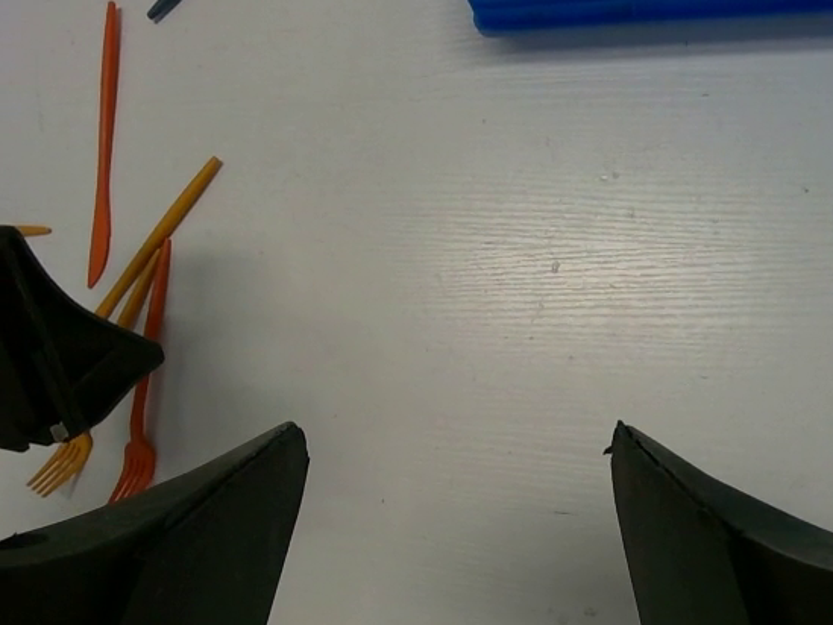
- How far in front of the tool tip does the thin orange utensil at (106, 125) sit along the gripper's axis, ignoring sideways offset, in meters?
- 0.293 m
- Gripper needs to go left or right to reach the thin orange utensil at (106, 125)?
- left
